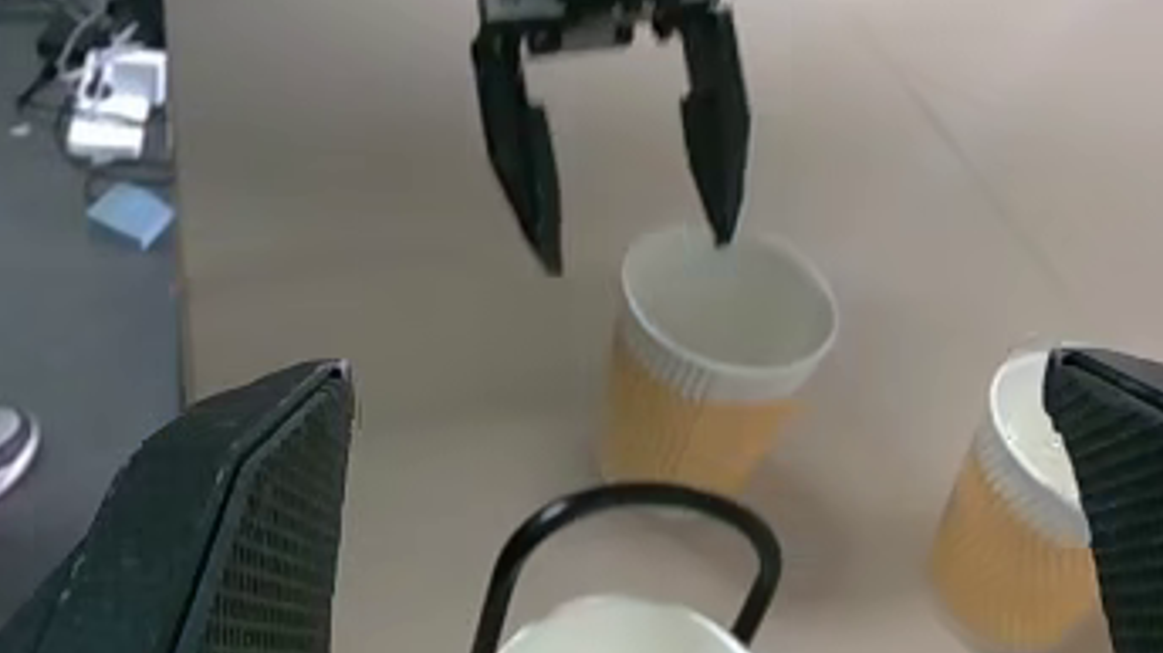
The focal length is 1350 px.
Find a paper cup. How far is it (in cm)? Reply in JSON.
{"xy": [715, 373], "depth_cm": 41.3}
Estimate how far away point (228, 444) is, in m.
0.083
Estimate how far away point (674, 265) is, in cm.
45.9
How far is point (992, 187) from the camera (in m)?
0.674
